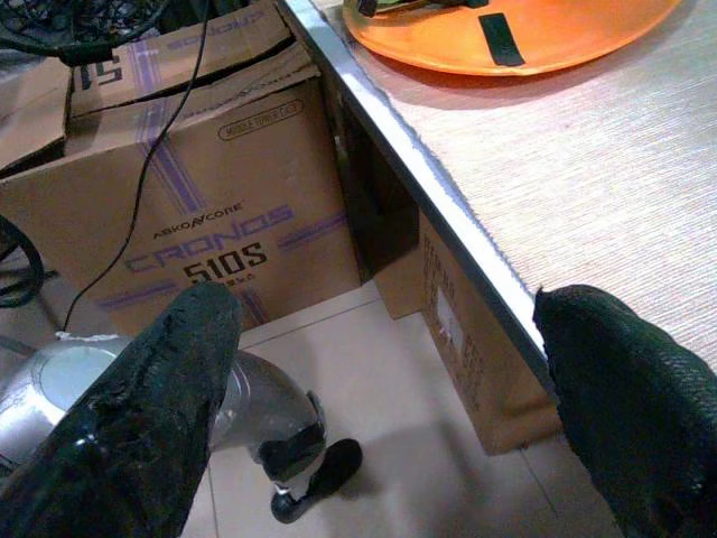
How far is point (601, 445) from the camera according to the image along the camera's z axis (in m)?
0.078

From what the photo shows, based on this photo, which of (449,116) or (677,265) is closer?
(677,265)

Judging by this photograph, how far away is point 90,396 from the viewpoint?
62 millimetres

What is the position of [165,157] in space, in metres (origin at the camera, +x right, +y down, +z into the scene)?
(-0.283, -0.160, 0.658)

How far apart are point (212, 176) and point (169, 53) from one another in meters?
0.270

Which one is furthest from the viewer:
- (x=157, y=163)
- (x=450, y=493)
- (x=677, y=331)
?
(x=450, y=493)

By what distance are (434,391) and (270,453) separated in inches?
15.70

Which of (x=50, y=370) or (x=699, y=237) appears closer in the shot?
(x=699, y=237)

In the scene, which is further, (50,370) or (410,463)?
(410,463)

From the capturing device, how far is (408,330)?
918mm

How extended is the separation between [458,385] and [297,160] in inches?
18.56

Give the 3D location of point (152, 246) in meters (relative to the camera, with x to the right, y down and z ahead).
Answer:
(-0.350, -0.036, 0.766)

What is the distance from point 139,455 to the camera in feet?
0.200

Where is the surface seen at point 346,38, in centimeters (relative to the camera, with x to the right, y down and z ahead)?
(-0.9, -16.6, 32.9)

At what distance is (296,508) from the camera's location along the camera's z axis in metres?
0.739

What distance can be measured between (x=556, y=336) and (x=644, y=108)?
207mm

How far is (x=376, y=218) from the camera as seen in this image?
3.025 ft

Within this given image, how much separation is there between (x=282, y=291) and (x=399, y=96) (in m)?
0.711

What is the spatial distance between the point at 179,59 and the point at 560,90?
70.7 cm

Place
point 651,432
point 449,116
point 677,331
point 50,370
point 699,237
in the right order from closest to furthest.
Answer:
point 651,432 < point 677,331 < point 699,237 < point 449,116 < point 50,370

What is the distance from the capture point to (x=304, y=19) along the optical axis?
375mm

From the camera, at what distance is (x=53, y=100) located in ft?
2.258

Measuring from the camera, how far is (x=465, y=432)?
796 mm
